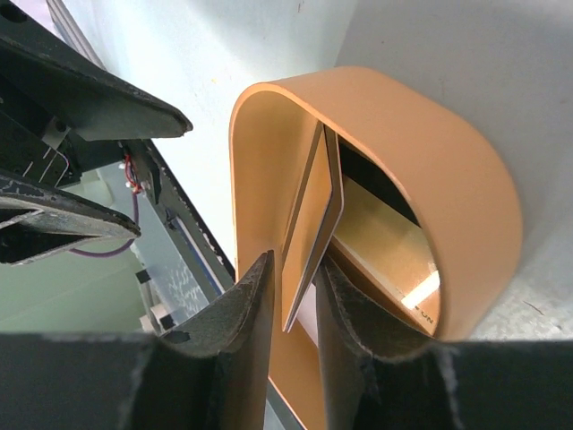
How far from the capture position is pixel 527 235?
110 millimetres

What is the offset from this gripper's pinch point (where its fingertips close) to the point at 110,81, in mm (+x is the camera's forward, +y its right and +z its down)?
(12, -76, -72)

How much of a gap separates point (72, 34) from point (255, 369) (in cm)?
62.8

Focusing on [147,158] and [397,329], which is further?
[147,158]

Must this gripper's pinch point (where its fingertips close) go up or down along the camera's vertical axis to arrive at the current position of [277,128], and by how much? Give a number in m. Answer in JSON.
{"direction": "up", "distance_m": 0.051}

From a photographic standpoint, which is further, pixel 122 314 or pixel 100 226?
pixel 122 314

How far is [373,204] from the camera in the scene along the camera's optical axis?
15.1 cm

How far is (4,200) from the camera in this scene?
143mm

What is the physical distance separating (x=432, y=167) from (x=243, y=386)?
64 millimetres

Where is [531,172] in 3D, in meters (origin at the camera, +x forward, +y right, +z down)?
(0.103, 0.067, -0.012)

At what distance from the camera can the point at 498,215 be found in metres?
0.097

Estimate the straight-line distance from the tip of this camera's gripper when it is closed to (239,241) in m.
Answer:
0.046

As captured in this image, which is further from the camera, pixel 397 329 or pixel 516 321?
pixel 516 321

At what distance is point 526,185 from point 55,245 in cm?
18.4

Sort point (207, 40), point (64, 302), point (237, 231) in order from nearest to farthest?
point (237, 231)
point (207, 40)
point (64, 302)

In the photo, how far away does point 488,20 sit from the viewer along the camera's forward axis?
0.097 metres

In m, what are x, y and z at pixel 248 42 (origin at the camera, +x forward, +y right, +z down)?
(0.194, -0.019, -0.086)

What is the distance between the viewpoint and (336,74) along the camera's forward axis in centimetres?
11.8

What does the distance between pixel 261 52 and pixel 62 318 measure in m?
1.775

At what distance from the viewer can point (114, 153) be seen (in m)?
0.479

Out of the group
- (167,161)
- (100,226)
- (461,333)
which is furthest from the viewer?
(167,161)

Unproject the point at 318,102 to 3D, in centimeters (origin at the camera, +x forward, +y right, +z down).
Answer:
(10.1, 0.8, -3.0)

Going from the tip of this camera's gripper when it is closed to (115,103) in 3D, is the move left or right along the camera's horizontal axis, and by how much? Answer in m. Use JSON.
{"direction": "left", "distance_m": 0.078}

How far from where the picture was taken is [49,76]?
0.166m

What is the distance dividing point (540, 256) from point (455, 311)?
0.139ft

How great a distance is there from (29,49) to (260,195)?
4.35 inches

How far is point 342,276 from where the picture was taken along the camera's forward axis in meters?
0.113
